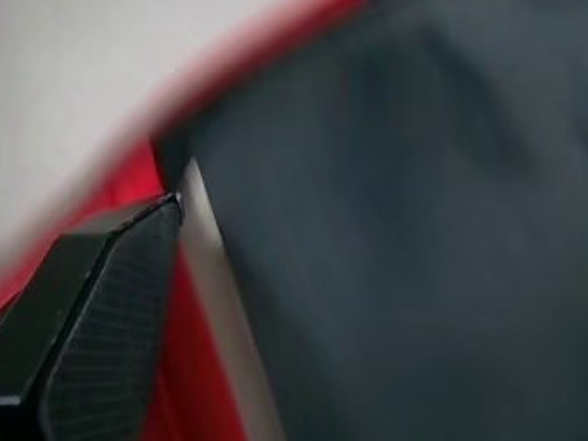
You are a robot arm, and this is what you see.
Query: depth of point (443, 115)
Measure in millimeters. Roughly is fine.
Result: 111 millimeters
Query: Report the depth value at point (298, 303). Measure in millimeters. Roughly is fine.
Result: 103 millimeters
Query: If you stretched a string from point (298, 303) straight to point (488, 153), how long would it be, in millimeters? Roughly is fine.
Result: 39 millimeters
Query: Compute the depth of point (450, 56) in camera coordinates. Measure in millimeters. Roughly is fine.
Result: 114 millimeters
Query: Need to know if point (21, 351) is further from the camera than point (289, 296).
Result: no
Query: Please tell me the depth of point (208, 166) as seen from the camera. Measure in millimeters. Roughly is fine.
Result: 112 millimeters
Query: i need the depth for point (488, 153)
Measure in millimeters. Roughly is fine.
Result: 109 millimeters
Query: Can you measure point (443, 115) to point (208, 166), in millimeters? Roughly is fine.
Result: 40 millimeters
